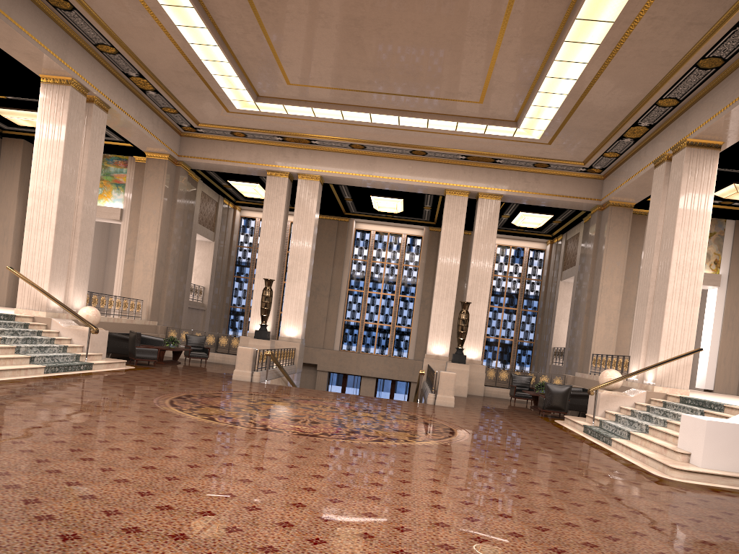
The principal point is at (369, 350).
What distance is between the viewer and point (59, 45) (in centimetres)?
1344

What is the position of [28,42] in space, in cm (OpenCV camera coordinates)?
(-669, -604, 1248)

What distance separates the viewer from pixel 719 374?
19.7m

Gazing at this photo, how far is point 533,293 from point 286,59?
16171mm

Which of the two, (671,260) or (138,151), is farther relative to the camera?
(138,151)

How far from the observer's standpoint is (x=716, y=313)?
1970 cm

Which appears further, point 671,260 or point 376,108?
point 376,108

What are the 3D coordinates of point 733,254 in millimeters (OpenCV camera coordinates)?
(11225, -2951, 19603)

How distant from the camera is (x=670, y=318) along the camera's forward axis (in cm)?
1348

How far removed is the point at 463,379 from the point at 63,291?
10.8 meters

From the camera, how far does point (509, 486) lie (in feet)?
22.0

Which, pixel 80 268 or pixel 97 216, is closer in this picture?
pixel 80 268

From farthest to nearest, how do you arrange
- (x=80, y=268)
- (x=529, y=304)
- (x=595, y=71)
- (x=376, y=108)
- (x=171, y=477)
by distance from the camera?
(x=529, y=304)
(x=376, y=108)
(x=80, y=268)
(x=595, y=71)
(x=171, y=477)

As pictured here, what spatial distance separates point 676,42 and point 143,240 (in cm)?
1541

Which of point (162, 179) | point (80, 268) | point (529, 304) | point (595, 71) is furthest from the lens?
point (529, 304)

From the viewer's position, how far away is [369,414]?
1164 centimetres

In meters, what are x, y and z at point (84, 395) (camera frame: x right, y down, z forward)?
(-4.30, 0.69, 9.61)

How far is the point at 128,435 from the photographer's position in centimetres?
698

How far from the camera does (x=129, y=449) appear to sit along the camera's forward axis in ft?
20.6

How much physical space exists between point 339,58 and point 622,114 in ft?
22.1

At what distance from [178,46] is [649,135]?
1142cm

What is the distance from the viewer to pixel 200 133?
66.5 feet

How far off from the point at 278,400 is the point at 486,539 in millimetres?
7817
